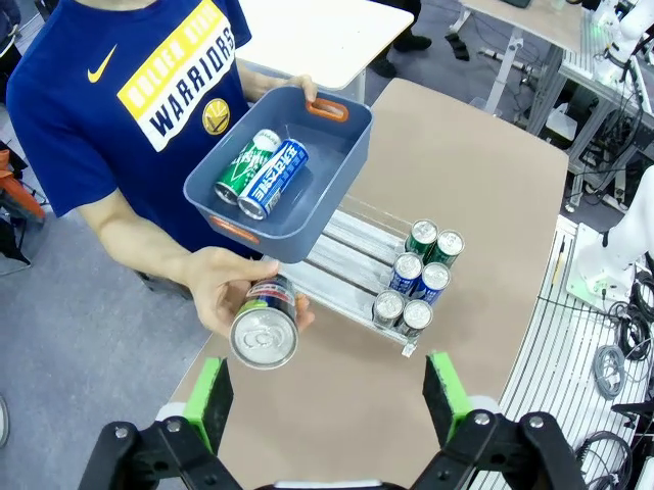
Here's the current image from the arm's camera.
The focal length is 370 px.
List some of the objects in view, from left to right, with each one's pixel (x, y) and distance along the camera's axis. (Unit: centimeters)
- green soda can: [240, 172], 54.6 cm
- blue soda can: [262, 194], 52.7 cm
- silver can: [388, 306], 63.0 cm
- blue soda can: [407, 270], 64.0 cm
- silver can: [417, 314], 62.0 cm
- green soda can: [423, 235], 66.7 cm
- blue soda can: [435, 277], 63.1 cm
- green soda can: [450, 244], 65.6 cm
- white slatted rack: [595, 39], 147.4 cm

